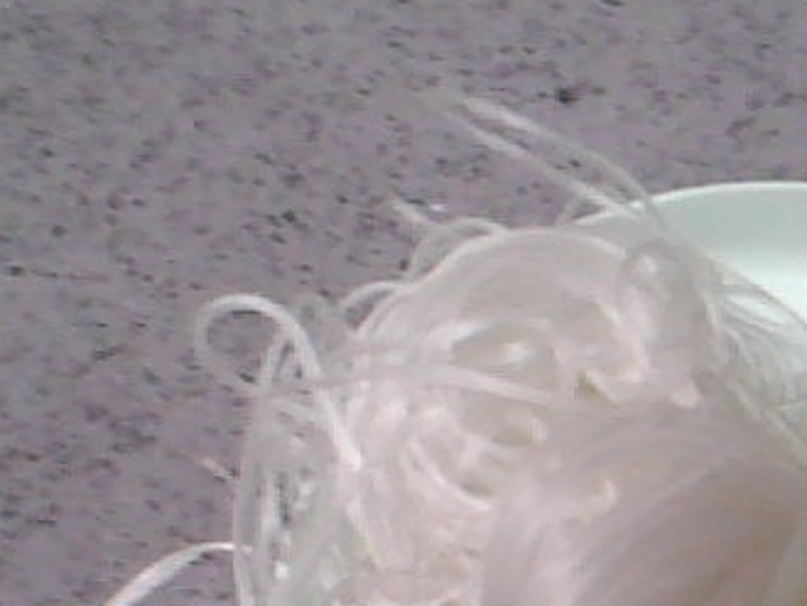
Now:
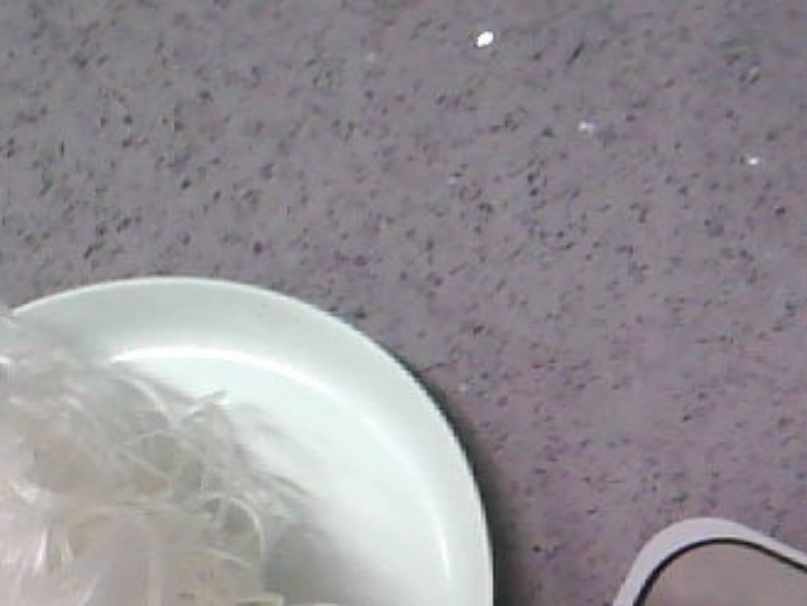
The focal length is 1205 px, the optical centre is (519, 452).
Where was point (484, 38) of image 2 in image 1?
out of view
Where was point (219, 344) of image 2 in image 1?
out of view
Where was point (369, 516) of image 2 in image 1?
out of view
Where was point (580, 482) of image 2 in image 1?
out of view
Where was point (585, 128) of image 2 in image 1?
out of view
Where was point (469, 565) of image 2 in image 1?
out of view
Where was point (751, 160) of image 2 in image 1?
out of view
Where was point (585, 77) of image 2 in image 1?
out of view
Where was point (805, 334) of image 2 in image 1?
out of view
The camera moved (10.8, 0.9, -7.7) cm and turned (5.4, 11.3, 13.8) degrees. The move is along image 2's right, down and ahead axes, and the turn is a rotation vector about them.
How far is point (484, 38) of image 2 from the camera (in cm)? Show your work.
Match in image 1: out of view, so can't triangulate
Depth by eye ≈ 39.4 cm
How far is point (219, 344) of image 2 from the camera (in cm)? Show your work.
Match in image 1: out of view, so can't triangulate
Depth by eye ≈ 34.2 cm
